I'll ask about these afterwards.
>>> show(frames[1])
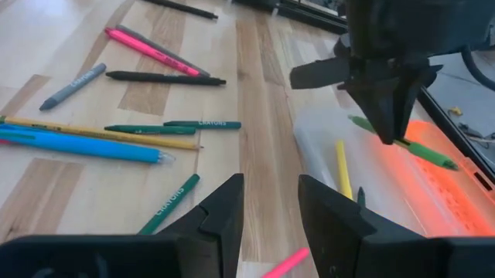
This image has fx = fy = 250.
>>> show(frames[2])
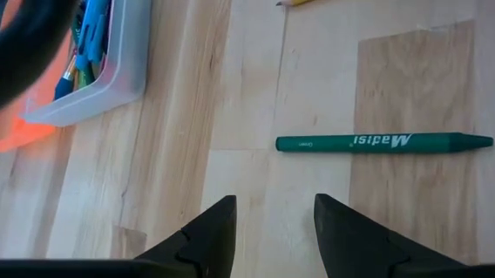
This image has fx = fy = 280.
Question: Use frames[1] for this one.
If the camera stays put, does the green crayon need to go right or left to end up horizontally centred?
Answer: Right.

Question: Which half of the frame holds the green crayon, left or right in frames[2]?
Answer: Right.

